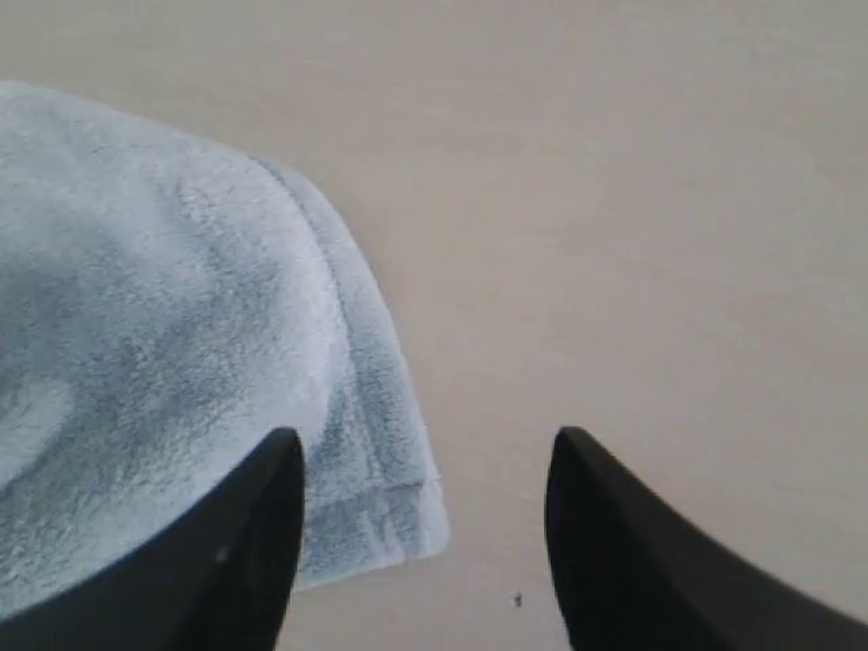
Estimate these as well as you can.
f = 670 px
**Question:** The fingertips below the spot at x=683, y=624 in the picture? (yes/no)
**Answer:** No.

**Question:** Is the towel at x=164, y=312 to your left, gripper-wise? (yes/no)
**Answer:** Yes.

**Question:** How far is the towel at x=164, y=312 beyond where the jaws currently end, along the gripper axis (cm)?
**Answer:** Still 12.0 centimetres.

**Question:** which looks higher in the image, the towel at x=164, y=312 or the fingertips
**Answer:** In the image, the towel at x=164, y=312 appears higher than the fingertips.

